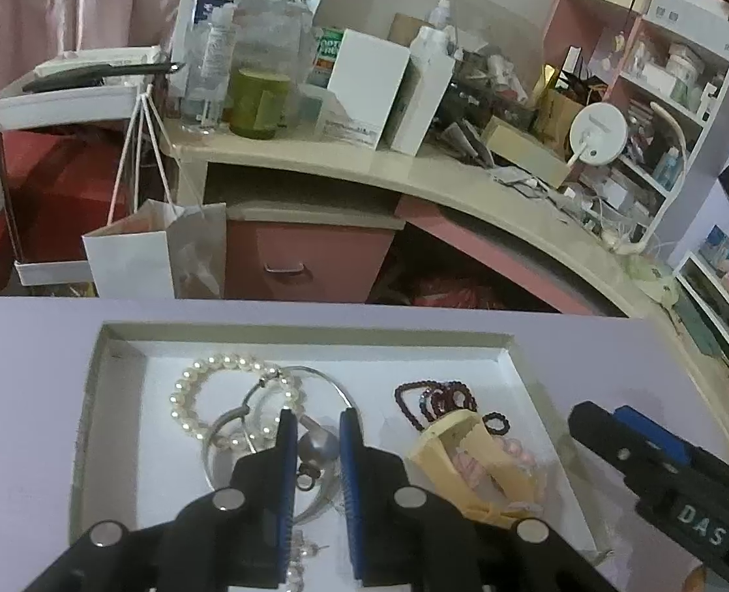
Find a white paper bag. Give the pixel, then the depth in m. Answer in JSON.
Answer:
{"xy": [150, 258], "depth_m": 0.435}

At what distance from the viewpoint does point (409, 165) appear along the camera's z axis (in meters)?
0.654

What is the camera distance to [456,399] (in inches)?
10.66

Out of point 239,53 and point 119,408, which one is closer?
point 119,408

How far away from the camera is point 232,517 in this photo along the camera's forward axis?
67 millimetres

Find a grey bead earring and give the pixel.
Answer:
[316,448]

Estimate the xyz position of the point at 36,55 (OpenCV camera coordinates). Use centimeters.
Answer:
(-62.7, -50.9, 48.6)

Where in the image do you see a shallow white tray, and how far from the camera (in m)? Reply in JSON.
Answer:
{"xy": [85, 434], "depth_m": 0.146}

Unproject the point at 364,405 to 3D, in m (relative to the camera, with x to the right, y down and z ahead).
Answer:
(0.000, 0.068, 0.244)

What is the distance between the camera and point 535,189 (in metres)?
0.841

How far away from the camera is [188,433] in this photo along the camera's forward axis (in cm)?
18.9

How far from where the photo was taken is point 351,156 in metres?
0.597

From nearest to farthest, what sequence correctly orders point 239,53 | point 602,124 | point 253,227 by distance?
point 239,53 → point 253,227 → point 602,124

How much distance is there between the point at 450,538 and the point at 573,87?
1.161m

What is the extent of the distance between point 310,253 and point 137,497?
54.7 cm

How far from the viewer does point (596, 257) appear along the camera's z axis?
681 millimetres

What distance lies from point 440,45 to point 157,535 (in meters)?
0.909

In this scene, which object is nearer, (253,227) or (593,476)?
(593,476)

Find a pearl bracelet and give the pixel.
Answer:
[215,369]

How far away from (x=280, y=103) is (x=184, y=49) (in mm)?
167

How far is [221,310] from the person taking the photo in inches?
10.50
